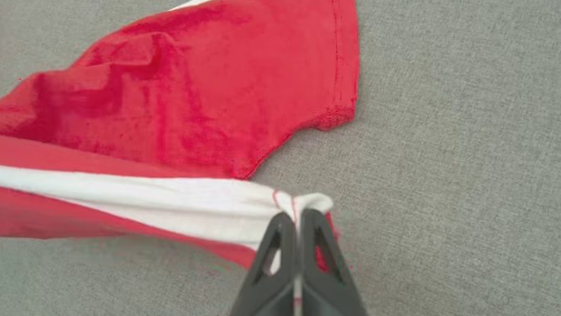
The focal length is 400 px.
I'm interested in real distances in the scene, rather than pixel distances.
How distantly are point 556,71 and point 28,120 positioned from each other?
39.6 centimetres

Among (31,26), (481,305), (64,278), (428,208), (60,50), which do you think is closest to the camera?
(481,305)

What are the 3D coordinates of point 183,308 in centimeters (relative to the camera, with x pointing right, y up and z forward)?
(-7.0, -11.0, 28.7)

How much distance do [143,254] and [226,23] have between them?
0.663ft

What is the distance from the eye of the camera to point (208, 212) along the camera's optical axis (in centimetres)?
14.3

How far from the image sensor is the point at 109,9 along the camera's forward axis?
43.1 cm

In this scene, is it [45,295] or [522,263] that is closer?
[522,263]

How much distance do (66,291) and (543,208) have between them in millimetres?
361

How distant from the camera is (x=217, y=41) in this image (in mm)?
345

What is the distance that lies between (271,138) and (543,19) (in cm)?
20.7

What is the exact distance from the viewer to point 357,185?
274mm

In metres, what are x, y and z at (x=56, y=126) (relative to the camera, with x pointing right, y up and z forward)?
(-0.189, 0.026, 0.344)

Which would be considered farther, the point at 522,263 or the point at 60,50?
the point at 60,50

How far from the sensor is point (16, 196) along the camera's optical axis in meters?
0.172

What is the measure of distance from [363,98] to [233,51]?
11.5cm

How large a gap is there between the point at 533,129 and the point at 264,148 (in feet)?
0.587

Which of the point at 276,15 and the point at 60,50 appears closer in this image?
the point at 276,15

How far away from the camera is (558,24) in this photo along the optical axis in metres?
0.279

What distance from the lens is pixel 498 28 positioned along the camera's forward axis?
11.43 inches

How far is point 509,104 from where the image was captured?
0.869 feet

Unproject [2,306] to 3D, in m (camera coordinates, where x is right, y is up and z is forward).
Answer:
(-0.261, -0.139, 0.365)

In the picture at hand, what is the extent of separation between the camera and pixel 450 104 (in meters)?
0.277

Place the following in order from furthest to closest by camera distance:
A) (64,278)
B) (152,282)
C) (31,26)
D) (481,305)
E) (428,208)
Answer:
(31,26) > (64,278) > (152,282) > (428,208) > (481,305)
